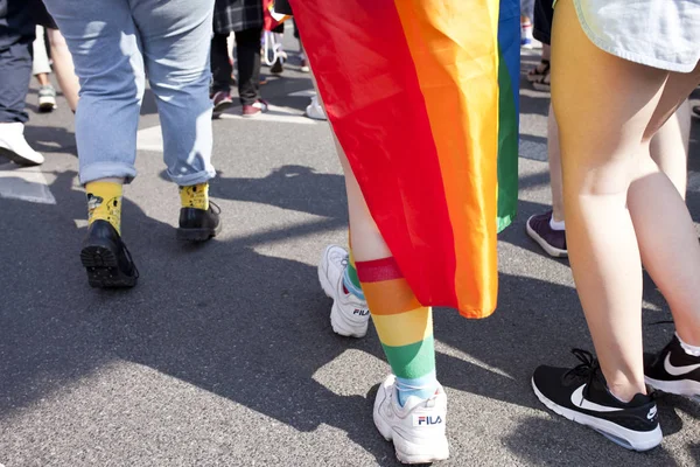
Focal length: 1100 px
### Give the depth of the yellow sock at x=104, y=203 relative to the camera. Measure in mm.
2674 millimeters

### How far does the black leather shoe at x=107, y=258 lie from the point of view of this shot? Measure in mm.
2615 millimeters

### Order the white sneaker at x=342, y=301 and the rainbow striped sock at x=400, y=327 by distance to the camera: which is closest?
The rainbow striped sock

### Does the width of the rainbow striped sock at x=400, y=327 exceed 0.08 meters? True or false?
True

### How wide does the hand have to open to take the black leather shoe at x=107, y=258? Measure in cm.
10.8 centimeters

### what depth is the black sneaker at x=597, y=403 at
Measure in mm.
2205 millimeters

